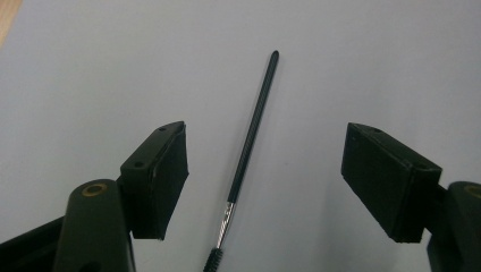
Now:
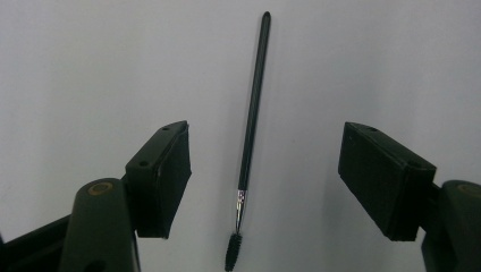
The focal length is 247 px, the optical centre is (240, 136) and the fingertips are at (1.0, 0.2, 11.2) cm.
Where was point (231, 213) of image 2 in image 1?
[218, 226]
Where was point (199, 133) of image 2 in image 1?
[197, 144]
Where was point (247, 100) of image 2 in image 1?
[249, 118]
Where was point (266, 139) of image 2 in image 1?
[261, 156]
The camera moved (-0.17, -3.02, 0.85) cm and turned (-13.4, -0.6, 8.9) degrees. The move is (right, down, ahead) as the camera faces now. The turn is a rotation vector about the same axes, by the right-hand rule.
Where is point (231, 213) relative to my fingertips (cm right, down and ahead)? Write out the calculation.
Same point in image 1: (218, 226)
Lens distortion: small
With the camera's turn undone = (218, 226) rotated by (13.4, 0.6, -8.9) degrees = (231, 167)
Parallax in y = 167 - 213 = -46 px
Pixels from centre = 167 - 136 = 31 px
Depth = (focal length · move down - pixels from centre · move ahead) / parallax = (247 · (-3.02) - 31 · 0.85) / (-46) = (-745.94 - 26.35) / (-46) = -772.29 / (-46) = 16.8 cm
Right of the camera = (x - centre x) · depth / focal length = (231 - 240) · 16.8 / 247 = -0.6 cm
Down from the camera = (y - centre y) · depth / focal length = (213 - 136) · 16.8 / 247 = 5.2 cm
From the fingertips = (right, down, depth) - fingertips = (-0.6, 5.2, 16.8) - (1.0, 0.2, 11.2) = (-1.6, 5.0, 5.6) cm
Would the fingertips close on that exact spot? no
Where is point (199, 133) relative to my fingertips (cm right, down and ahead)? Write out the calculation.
Same point in image 1: (197, 144)
Lens distortion: small
With the camera's turn undone = (197, 144) rotated by (13.4, 0.6, -8.9) degrees = (196, 92)
Parallax in y = 92 - 133 = -41 px
Pixels from centre = 92 - 136 = -44 px
Depth = (focal length · move down - pixels from centre · move ahead) / parallax = (247 · (-3.02) - (-44) · 0.85) / (-41) = (-745.94 - (-37.4)) / (-41) = -708.54 / (-41) = 17.3 cm
Right of the camera = (x - centre x) · depth / focal length = (199 - 240) · 17.3 / 247 = -2.9 cm
Down from the camera = (y - centre y) · depth / focal length = (133 - 136) · 17.3 / 247 = -0.2 cm
From the fingertips = (right, down, depth) - fingertips = (-2.9, -0.2, 17.3) - (1.0, 0.2, 11.2) = (-3.9, -0.4, 6.1) cm
Would the fingertips close on that exact spot? no
